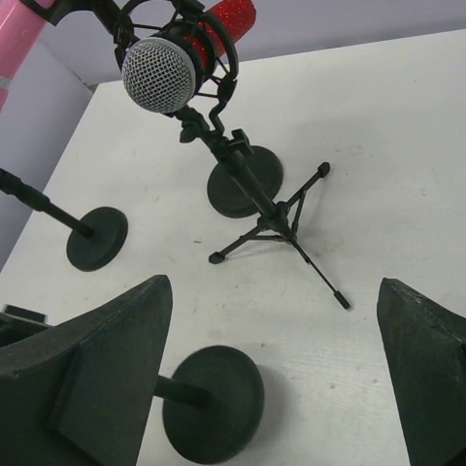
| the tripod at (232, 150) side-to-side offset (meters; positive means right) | -0.041 |
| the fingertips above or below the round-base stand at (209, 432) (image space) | above |
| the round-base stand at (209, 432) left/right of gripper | left |
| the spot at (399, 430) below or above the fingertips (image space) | below |
